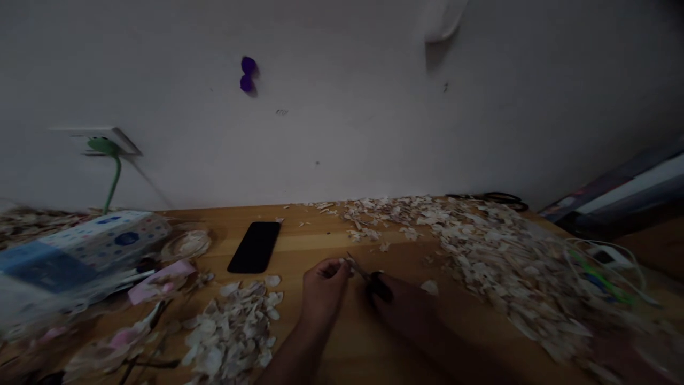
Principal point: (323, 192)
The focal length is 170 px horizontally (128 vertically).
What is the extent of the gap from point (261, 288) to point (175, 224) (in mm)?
322

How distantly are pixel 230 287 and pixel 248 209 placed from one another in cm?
26.8

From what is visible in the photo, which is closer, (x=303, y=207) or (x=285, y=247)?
(x=285, y=247)

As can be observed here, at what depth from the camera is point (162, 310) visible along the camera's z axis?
31.1 centimetres

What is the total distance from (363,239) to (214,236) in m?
0.386

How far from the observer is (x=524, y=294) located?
319mm

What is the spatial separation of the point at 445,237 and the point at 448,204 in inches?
6.74

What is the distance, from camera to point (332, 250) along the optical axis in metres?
0.410

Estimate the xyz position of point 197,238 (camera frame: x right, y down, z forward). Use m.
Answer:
(-0.316, 0.152, 0.424)

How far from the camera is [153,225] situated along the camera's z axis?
38.5 cm

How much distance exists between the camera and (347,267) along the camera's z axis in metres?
0.294

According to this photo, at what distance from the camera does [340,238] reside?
0.437m

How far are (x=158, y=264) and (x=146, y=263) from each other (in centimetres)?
3.3

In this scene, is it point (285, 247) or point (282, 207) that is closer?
point (285, 247)

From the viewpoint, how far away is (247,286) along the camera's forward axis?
0.338 m

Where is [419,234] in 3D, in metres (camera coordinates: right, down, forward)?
(0.250, 0.146, 0.443)

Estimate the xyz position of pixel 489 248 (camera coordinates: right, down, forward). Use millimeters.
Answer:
(393, 177, 404)

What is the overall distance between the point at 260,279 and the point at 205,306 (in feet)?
0.336

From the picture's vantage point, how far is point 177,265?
0.359 m

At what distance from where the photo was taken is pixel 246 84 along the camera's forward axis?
0.942 feet

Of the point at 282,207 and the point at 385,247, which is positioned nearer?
the point at 385,247
